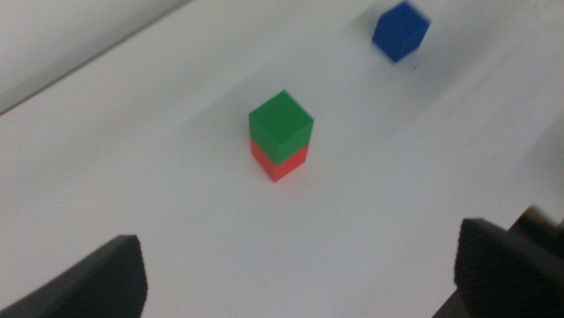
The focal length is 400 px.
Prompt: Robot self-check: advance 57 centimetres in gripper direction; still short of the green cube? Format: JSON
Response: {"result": false}

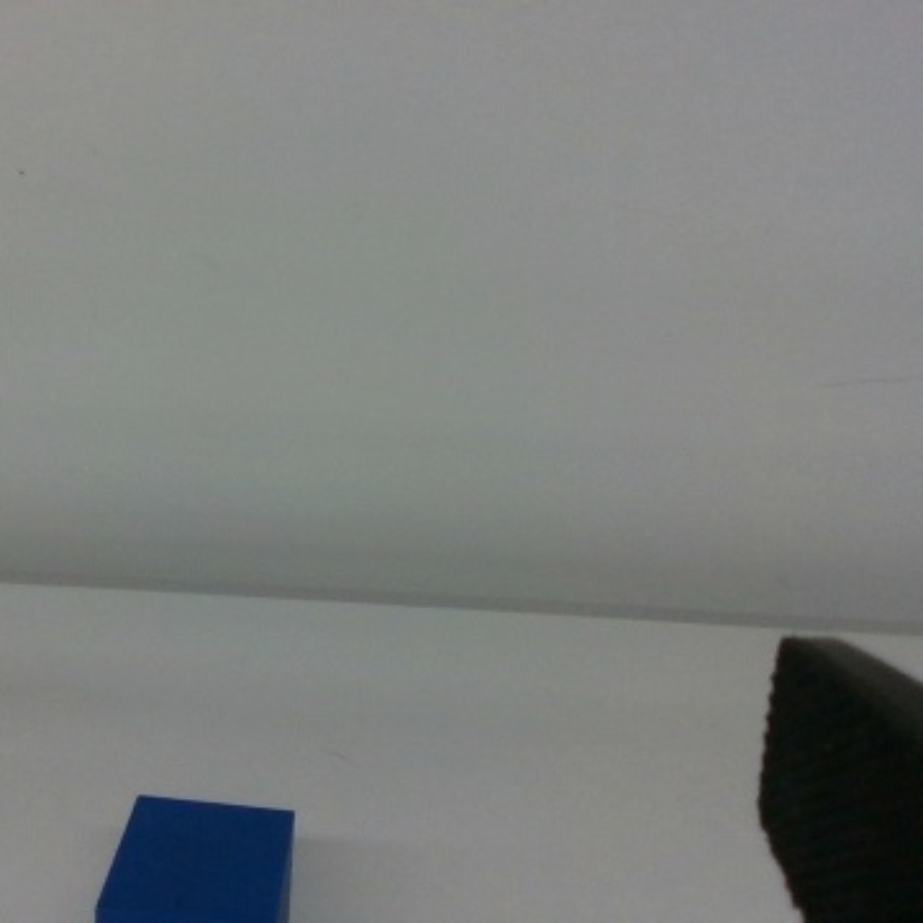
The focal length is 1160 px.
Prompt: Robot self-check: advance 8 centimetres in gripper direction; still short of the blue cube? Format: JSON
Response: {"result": true}

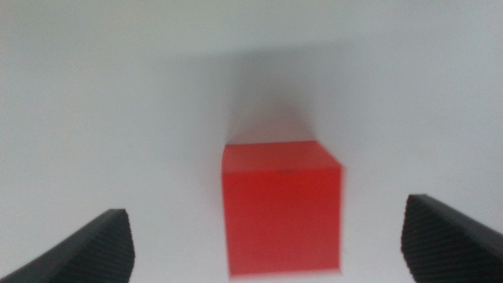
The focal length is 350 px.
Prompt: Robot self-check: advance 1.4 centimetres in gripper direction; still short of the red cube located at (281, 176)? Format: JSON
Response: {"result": true}

